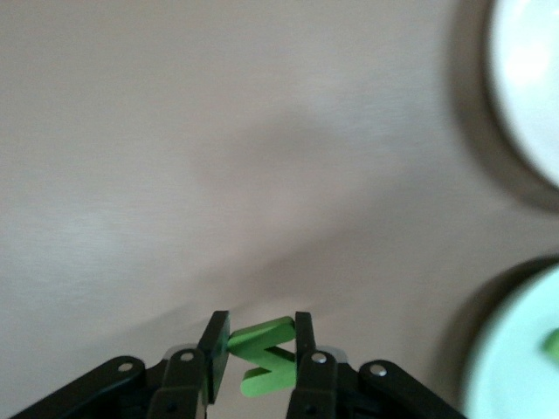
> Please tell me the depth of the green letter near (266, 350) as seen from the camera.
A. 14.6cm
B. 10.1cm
A
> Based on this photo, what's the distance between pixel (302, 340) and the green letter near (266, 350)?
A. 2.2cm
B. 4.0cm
A
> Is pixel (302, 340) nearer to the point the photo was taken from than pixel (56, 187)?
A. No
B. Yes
B
